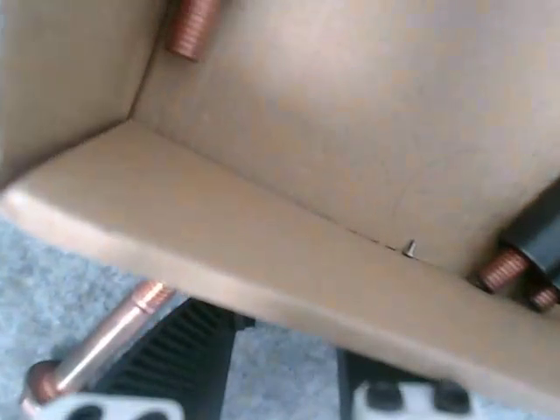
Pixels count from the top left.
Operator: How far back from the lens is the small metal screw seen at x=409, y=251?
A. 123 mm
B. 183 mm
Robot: A.
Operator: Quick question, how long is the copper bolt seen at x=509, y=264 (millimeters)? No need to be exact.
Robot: 15 mm
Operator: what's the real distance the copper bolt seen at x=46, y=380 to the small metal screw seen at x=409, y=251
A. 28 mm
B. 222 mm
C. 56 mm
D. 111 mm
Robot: D.
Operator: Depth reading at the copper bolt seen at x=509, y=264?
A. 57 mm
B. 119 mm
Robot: B.
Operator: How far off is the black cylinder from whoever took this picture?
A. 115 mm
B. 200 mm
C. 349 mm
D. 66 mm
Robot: A.
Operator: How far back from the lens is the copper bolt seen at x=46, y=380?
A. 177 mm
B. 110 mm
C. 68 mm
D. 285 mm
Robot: B.
